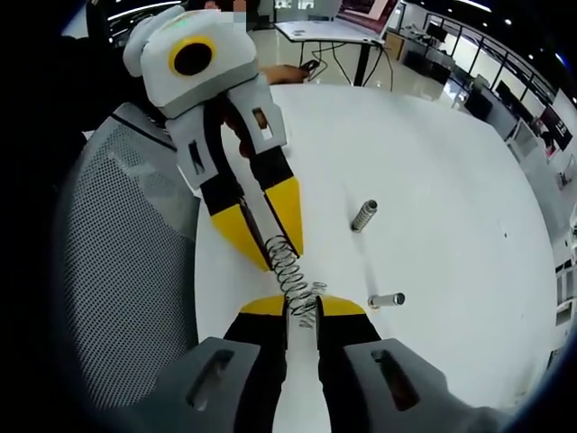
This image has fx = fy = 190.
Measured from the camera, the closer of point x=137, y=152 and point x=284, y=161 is point x=284, y=161.
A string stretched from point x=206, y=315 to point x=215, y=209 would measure 145 mm.
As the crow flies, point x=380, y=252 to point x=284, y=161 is 171 mm.
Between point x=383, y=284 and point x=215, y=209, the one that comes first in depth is point x=215, y=209.
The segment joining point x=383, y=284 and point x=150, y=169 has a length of 318 mm.
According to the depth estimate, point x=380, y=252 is 218 mm from the camera.
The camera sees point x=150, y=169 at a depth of 183 mm.
